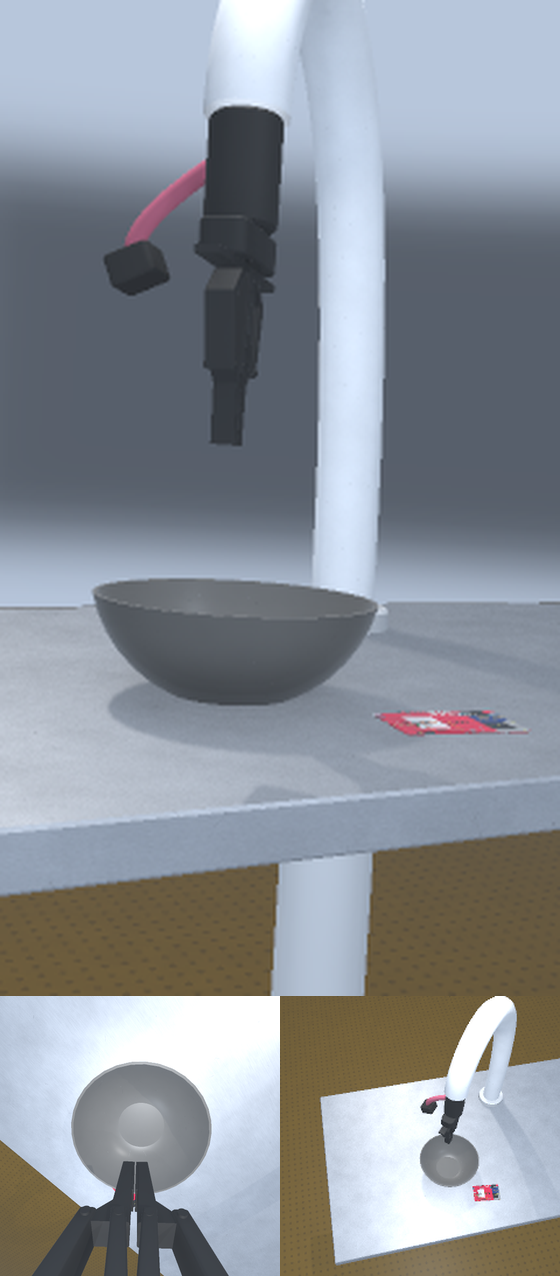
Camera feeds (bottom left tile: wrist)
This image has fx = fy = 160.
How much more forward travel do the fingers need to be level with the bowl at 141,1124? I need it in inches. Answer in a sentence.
In the pointing direction, the distance still to close between the jaws and the bowl at 141,1124 is 6 in.
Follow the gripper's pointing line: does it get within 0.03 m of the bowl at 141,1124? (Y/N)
Y
